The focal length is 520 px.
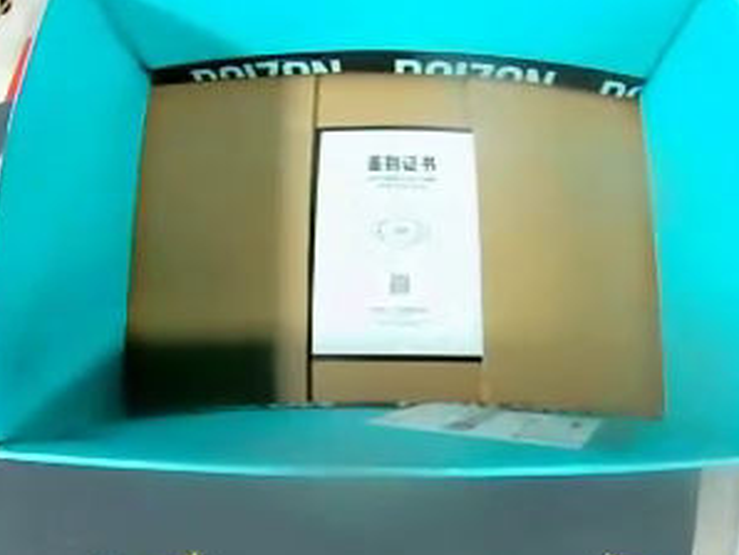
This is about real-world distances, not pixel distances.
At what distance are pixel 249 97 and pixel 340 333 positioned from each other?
0.198 m

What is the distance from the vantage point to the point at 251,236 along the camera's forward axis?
36.4cm

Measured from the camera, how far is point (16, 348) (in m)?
0.227

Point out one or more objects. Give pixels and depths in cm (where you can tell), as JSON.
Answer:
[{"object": "white paper card", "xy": [393, 241], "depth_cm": 35.7}, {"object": "teal shoebox", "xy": [355, 447]}]

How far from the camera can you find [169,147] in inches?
14.98

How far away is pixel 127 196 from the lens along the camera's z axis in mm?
361

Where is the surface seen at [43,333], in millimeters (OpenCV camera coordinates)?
(-184, 22, 252)

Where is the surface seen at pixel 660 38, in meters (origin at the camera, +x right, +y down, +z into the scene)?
(0.194, -0.179, 0.297)

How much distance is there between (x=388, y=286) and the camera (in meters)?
0.352

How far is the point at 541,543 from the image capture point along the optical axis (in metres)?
0.312

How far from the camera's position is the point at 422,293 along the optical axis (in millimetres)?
349

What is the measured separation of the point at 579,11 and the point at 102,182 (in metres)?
0.333

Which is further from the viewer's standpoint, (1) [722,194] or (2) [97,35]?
(2) [97,35]

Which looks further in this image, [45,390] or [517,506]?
[517,506]

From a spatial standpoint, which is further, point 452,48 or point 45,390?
point 452,48

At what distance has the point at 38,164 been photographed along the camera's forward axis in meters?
0.252

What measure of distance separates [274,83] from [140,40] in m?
0.110

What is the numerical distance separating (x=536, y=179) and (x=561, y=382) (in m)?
0.145
